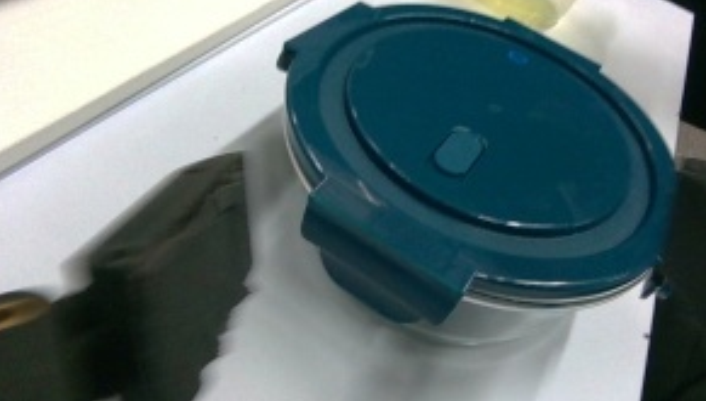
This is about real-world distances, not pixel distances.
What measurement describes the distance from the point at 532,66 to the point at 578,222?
82mm

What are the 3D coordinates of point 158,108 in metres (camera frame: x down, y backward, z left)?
(-0.043, -0.253, 0.089)

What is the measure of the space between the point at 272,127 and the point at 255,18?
0.084 meters

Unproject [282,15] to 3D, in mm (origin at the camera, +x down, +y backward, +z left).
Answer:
(-113, -322, 42)

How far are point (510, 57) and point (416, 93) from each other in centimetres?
5.6

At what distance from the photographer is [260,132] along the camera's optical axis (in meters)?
0.256

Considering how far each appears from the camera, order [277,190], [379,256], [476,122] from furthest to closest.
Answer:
[277,190]
[476,122]
[379,256]

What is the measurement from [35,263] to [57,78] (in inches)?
3.37

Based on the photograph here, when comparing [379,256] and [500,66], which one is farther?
[500,66]

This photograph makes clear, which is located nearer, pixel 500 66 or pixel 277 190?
pixel 500 66

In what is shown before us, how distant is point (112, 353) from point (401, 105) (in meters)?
0.129

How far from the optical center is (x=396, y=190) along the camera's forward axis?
156mm

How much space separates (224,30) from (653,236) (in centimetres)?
22.9

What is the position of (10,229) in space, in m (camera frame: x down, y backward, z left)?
(0.010, -0.201, 0.121)

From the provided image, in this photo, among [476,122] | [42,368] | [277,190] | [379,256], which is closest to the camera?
[42,368]

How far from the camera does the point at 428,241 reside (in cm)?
14.5

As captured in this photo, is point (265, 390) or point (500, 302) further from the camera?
point (265, 390)

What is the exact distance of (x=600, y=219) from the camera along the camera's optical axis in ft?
0.528

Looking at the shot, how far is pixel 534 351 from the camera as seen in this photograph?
0.204m

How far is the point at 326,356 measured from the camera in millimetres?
191

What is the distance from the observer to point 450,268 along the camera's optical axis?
0.458ft

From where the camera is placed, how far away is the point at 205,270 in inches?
3.05

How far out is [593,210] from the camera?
0.531 feet
